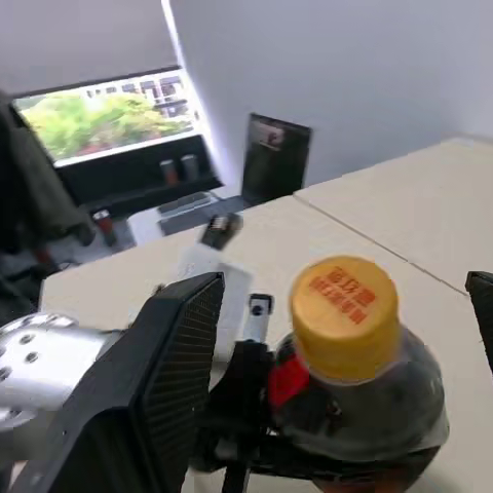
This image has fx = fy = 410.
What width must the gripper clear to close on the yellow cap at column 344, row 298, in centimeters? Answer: About 2.4 centimeters
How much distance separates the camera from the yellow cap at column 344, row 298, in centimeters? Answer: About 9.5 centimeters
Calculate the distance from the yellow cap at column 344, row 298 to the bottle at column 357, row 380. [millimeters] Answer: About 21 millimeters
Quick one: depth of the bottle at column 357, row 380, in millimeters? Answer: About 99 millimeters
